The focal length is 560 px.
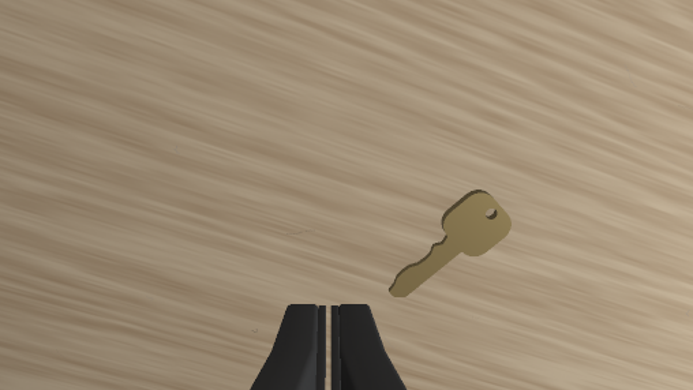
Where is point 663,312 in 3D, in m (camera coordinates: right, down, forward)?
(0.117, 0.043, 0.212)

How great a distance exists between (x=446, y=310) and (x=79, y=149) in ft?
0.449

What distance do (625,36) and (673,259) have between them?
8.3 cm

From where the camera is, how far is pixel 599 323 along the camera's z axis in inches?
8.34

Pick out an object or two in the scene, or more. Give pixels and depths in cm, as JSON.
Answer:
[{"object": "key", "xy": [459, 237], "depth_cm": 19.3}]

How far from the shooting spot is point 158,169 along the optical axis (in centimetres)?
18.3

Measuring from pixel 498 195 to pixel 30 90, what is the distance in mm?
154

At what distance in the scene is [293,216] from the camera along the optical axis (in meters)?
0.191

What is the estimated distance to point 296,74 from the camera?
0.175 metres

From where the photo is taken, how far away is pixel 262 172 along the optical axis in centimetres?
18.5

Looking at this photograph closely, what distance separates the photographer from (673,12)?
0.578ft

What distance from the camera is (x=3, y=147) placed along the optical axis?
17.7 cm

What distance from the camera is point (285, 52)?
173 millimetres

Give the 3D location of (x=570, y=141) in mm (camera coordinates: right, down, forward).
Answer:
(74, -18, 188)
